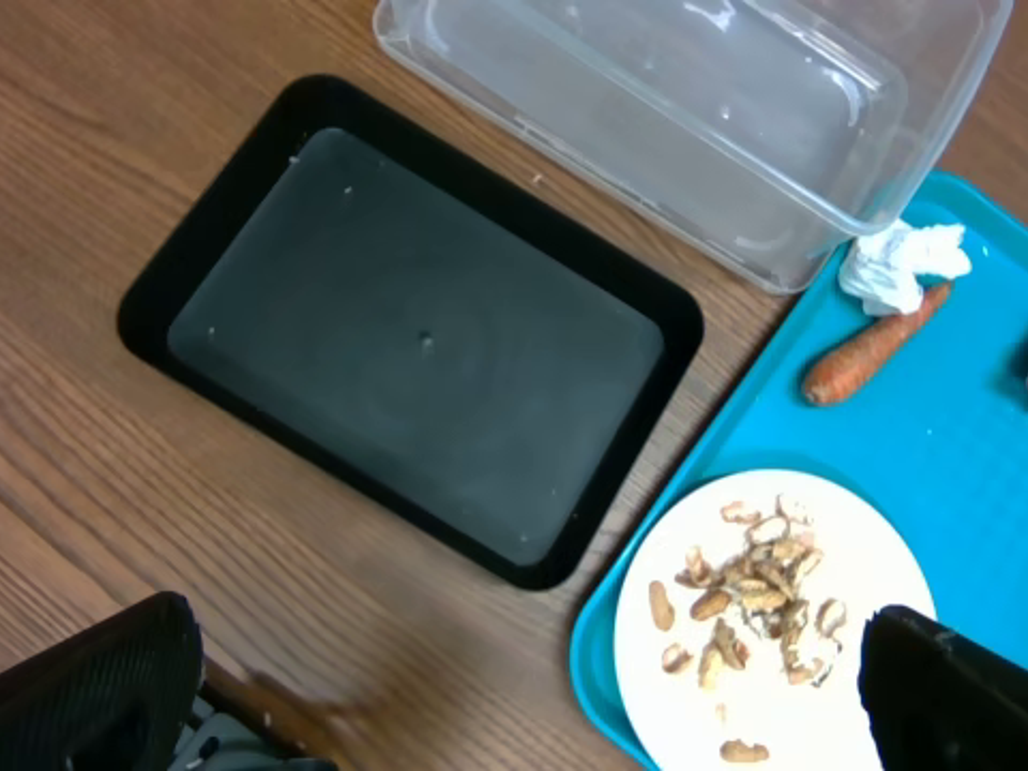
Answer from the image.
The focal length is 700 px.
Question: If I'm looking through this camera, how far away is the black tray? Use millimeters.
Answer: 399 mm.

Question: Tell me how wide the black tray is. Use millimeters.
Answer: 190 mm.

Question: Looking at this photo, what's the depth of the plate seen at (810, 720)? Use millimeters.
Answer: 383 mm.

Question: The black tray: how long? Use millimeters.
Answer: 276 mm.

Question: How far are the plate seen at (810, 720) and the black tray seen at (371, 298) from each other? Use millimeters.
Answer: 342 mm.

